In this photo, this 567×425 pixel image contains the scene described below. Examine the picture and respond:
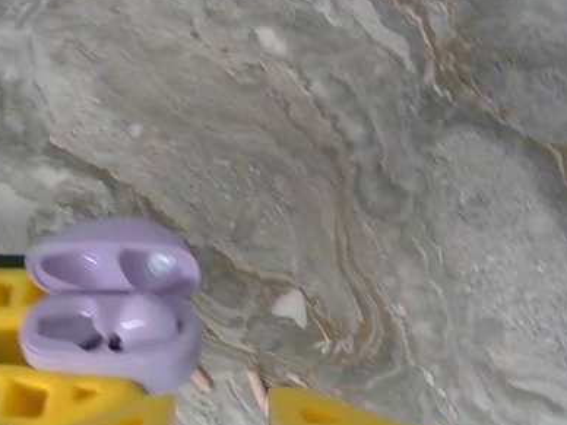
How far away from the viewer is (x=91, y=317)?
0.15 m

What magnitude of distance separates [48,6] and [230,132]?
256 mm

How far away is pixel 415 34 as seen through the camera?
0.34 meters

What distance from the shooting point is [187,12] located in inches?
16.40

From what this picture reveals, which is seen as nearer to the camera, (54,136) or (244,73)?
(244,73)

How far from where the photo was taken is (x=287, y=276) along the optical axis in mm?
318

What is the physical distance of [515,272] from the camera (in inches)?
10.82

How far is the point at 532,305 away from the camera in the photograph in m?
0.27

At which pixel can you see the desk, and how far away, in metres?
(447, 143), 0.307 metres

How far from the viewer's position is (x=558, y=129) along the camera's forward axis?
0.29 metres

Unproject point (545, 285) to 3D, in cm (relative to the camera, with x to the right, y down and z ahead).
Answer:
(11.5, 3.2, 26.8)

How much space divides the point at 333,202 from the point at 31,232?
0.23 m

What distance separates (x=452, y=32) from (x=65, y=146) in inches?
11.11

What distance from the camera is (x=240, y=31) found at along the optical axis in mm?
389

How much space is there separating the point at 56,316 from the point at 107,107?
30.2 cm

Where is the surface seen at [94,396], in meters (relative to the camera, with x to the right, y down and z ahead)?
(-0.047, 0.046, 0.138)

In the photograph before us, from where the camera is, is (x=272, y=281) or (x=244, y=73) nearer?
(x=272, y=281)

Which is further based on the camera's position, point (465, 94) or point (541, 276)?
point (465, 94)
